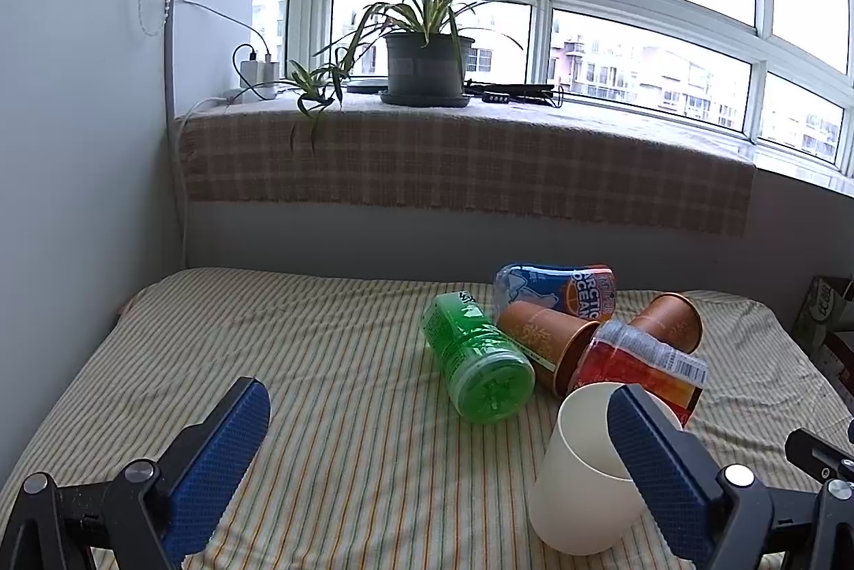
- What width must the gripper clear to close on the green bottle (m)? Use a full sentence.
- The real width of the green bottle is roughly 0.06 m.
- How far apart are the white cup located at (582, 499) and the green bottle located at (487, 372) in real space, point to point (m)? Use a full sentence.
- The segment joining the white cup located at (582, 499) and the green bottle located at (487, 372) has a length of 0.12 m.
